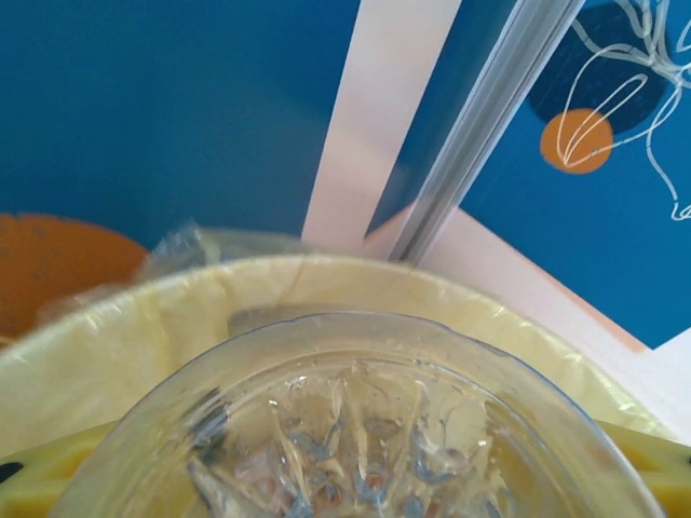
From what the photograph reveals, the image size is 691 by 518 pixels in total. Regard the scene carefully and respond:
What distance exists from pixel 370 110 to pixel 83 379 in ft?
0.68

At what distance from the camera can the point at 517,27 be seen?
0.34 metres

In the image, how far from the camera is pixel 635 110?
34.7 cm

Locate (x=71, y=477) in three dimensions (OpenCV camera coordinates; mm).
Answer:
(-40, 32, 61)

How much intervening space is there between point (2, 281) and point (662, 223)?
1.507 ft

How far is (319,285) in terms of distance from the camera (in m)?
0.17

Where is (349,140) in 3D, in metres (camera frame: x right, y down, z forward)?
(0.002, -0.073, 0.265)

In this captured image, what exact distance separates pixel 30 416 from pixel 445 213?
1.475 feet

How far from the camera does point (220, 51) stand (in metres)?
0.15

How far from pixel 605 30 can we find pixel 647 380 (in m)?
0.35

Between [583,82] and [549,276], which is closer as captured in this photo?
[583,82]

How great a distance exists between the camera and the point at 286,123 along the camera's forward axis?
0.20 meters

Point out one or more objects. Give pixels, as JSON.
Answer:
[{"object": "clear bottle", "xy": [367, 432]}]

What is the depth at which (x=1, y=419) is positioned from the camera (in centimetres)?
11.8

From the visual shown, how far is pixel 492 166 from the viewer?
0.45 meters

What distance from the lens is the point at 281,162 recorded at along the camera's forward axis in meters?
0.22

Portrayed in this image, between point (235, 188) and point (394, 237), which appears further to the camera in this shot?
point (394, 237)

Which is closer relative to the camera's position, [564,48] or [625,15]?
[625,15]
